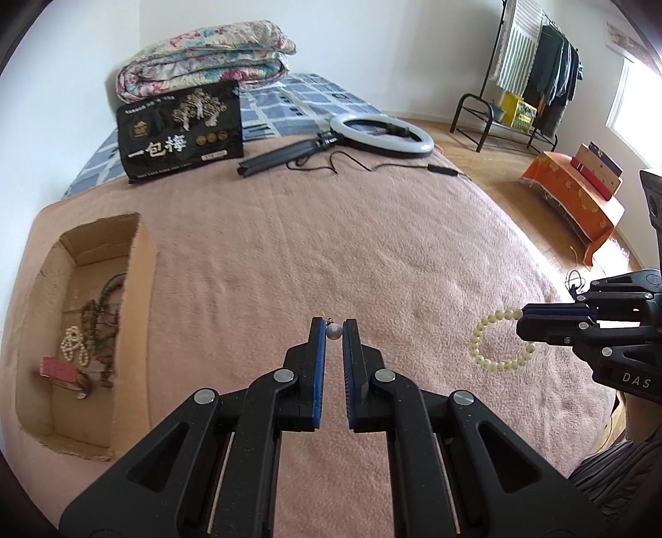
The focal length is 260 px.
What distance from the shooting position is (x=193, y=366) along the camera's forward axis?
7.61 inches

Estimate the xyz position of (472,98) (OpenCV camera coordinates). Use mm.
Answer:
(1151, -1326, 1543)

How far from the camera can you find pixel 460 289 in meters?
0.283

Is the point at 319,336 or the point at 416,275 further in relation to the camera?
the point at 416,275

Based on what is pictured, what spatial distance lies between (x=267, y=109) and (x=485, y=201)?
0.662 meters

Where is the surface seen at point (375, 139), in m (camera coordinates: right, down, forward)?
(0.086, -0.242, 0.464)

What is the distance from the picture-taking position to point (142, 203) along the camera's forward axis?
0.325 metres

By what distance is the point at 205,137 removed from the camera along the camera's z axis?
1.202 ft

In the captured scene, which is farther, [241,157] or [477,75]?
[477,75]

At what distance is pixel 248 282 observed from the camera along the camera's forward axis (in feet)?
0.852

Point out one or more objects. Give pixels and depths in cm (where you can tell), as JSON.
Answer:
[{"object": "open brown cardboard box", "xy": [135, 315], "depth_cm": 17.8}, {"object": "pale yellow-green beaded bracelet", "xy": [499, 340]}, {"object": "small round silver-grey pearl bead", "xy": [334, 331], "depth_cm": 13.6}, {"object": "pink fuzzy bed blanket", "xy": [372, 248], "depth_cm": 30.8}]

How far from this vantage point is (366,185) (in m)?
0.401

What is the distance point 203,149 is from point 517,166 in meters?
2.122

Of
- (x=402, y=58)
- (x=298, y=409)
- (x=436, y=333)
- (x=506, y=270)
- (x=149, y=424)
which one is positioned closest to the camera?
(x=298, y=409)

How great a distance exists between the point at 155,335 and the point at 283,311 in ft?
0.453

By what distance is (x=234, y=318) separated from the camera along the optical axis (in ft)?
0.759

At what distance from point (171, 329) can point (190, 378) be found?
5.6 centimetres

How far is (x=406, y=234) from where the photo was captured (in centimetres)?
33.1
